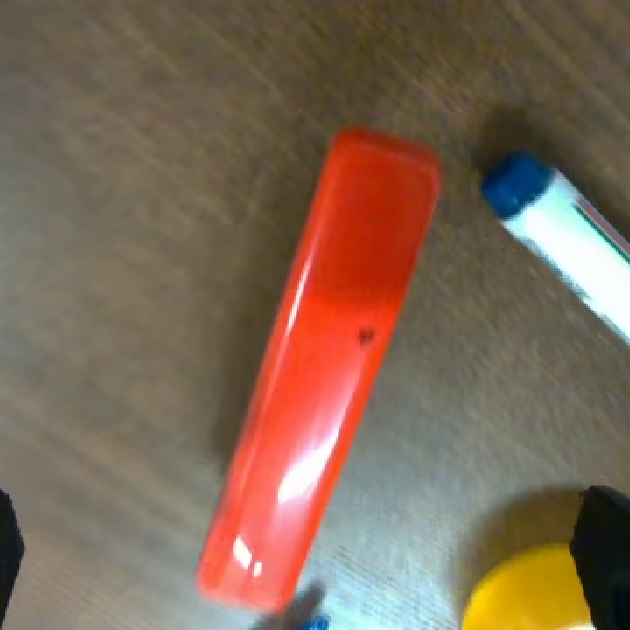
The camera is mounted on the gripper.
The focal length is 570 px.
side offset from the gripper to the blue cap at [515, 184] - Right by 0.046 m.
the blue cap at [515, 184] ahead of fingertips along the tool axis - 0.051 m.
